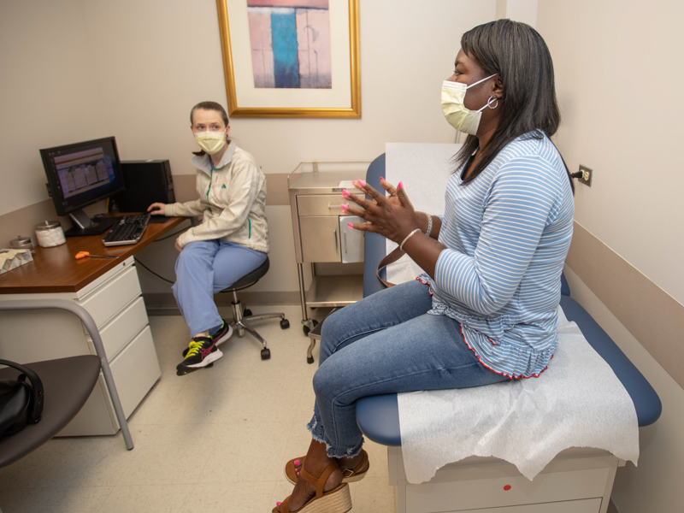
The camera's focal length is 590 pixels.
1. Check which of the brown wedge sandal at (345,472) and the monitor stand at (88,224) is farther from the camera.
The monitor stand sits farther back.
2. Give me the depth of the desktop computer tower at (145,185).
Around 2.92 m.
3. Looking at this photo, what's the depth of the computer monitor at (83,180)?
About 2.58 m.
